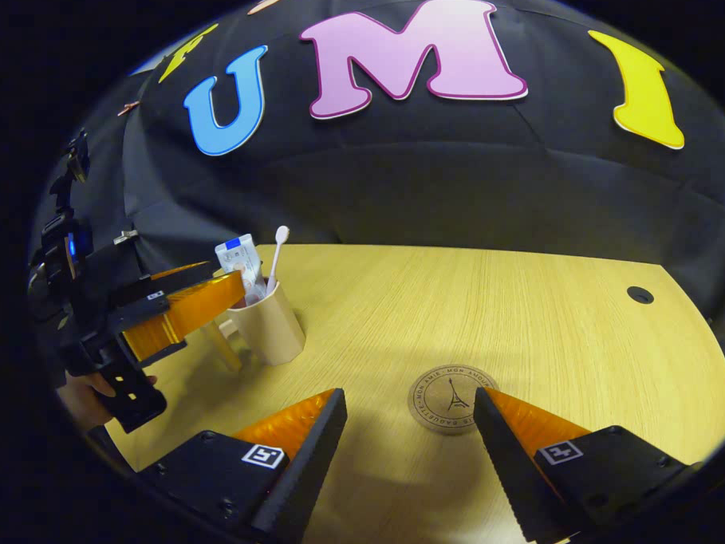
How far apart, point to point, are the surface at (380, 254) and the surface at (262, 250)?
36.5 cm
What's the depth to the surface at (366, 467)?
16.2 cm
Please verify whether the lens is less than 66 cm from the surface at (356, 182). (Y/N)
Y
